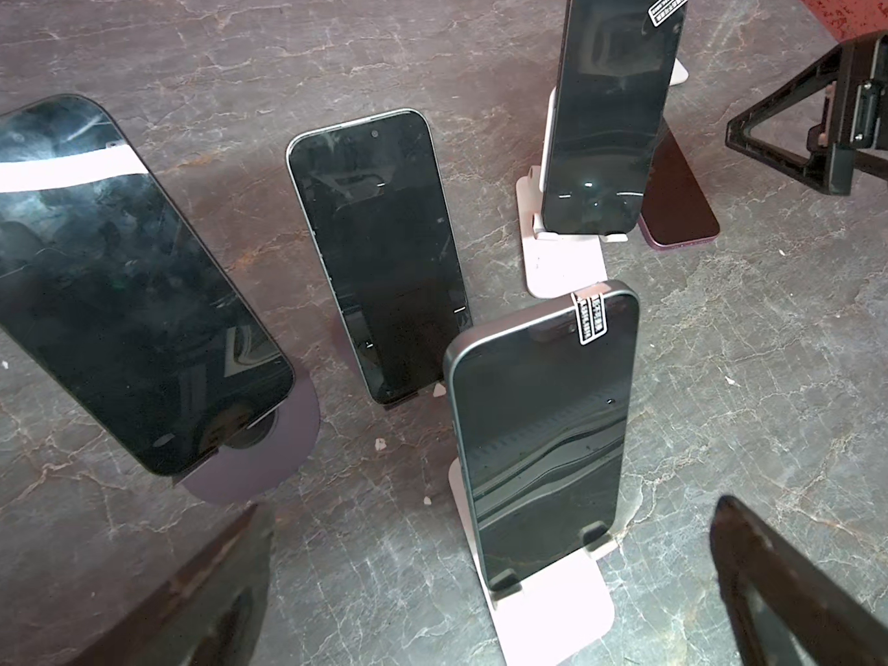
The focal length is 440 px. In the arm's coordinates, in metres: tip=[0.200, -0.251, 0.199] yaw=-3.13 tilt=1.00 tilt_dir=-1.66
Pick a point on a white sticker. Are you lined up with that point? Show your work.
White sticker: pixel (671, 2)
Spot straight below the gripper: (445, 535)
Offset right in the image ≈ 0.108 m
Offset up in the image ≈ 0.249 m
Image right, in the arm's axes = (cos(yaw), sin(yaw)) = (cos(-3.13), sin(-3.13)) = (-1.000, -0.012)
Image up, in the arm's axes = (-sin(yaw), cos(yaw)) = (0.012, -1.000)
Move = offset right × image right + offset up × image up = 0.108 × (-1.000, -0.012) + 0.249 × (0.012, -1.000) = (-0.105, -0.250) m
Target = tip + move = (0.200, -0.251) + (-0.105, -0.250) = (0.095, -0.501) m
Length of the move = √((-0.105)² + (-0.250)²) = 0.271 m
Lined up (within 0.02 m)? 0.271 ≥ 0.02, so no
